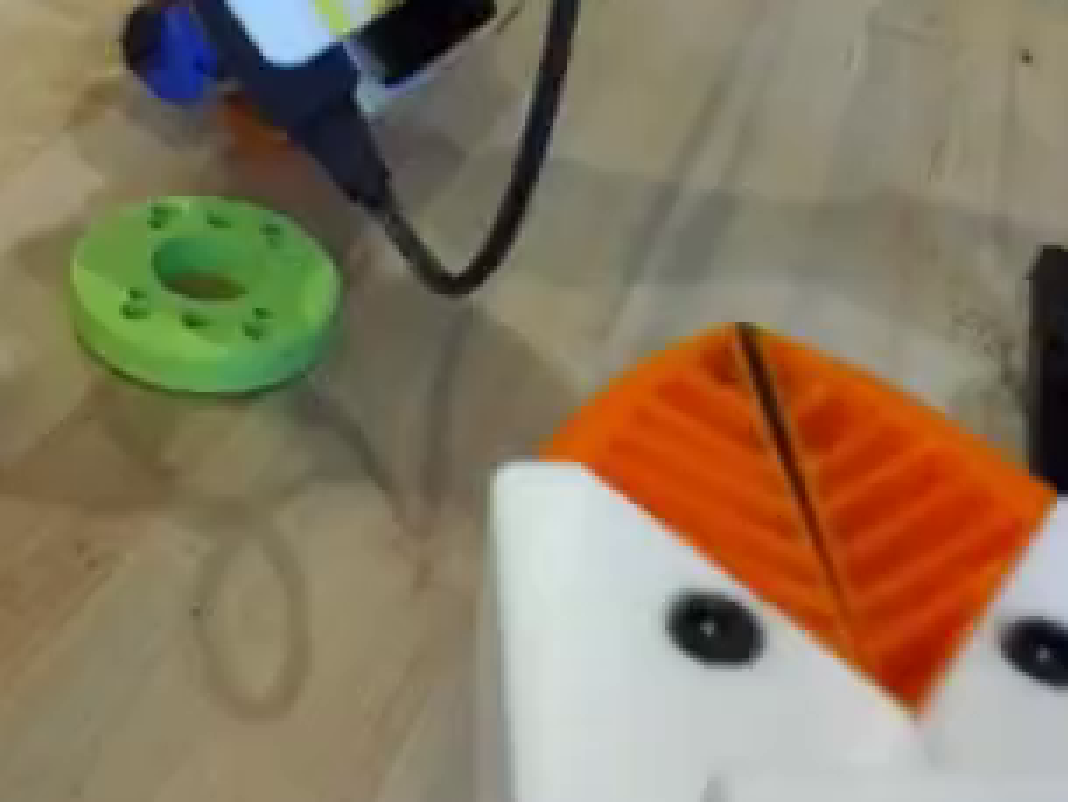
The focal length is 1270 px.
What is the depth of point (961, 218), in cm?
59.7
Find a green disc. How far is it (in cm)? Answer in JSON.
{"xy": [204, 285], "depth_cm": 43.9}
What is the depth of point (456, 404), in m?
0.428
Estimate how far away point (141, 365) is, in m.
0.397
